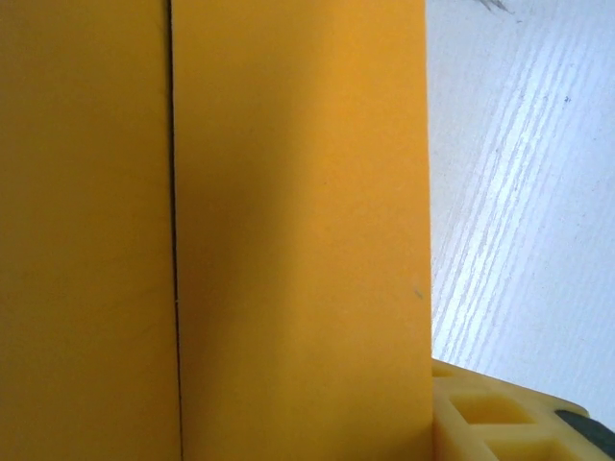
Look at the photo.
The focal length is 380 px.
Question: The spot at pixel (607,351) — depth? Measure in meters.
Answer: About 0.170 m.

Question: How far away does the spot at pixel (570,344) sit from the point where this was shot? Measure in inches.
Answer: About 6.7 in.

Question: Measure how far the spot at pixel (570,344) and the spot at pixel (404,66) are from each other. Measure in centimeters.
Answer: About 17.2 cm.

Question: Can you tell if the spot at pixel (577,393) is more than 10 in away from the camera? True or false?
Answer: False.

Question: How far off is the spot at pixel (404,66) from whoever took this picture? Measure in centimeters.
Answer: About 6.1 cm.

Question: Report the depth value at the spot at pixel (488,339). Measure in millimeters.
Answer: About 173 mm.

